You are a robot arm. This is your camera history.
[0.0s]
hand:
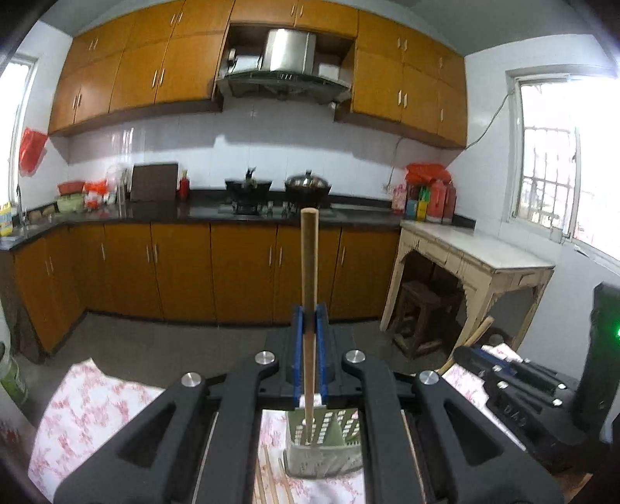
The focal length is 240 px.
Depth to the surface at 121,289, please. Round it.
Depth: 123 cm.
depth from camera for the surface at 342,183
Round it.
188 cm from the camera.
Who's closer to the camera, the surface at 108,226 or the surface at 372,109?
The surface at 108,226 is nearer the lens.
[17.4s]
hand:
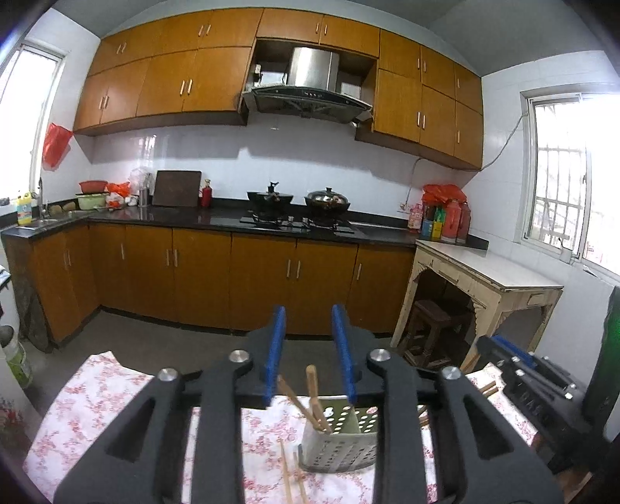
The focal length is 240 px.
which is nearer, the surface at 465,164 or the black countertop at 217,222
The black countertop at 217,222 sits closer.
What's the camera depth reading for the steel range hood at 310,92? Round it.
It's 124 cm away.
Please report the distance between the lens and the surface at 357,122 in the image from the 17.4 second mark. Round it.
Its depth is about 169 cm.
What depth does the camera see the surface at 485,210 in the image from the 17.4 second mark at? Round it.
Close to 161 cm.
